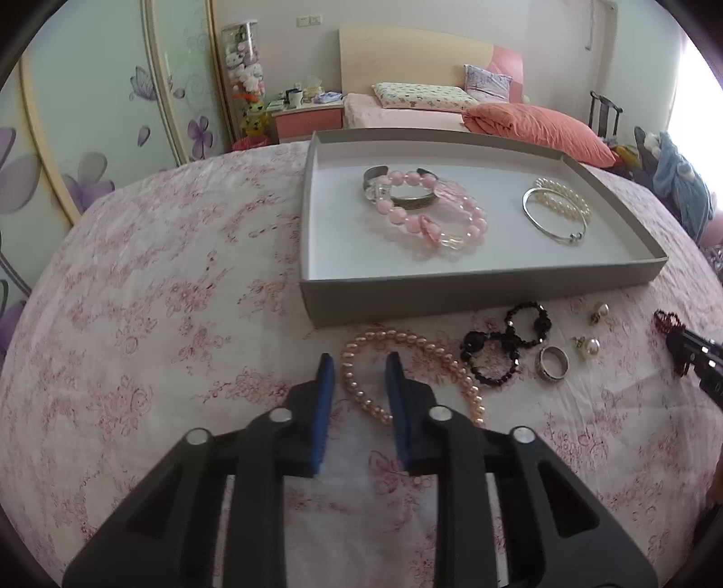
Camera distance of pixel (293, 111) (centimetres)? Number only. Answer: 145.9
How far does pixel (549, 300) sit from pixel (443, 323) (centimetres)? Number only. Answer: 8.0
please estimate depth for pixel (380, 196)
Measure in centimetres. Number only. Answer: 19.2
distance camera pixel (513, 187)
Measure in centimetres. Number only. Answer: 23.9
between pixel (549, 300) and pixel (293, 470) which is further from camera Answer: pixel (549, 300)
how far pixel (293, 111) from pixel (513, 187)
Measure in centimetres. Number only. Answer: 172.4
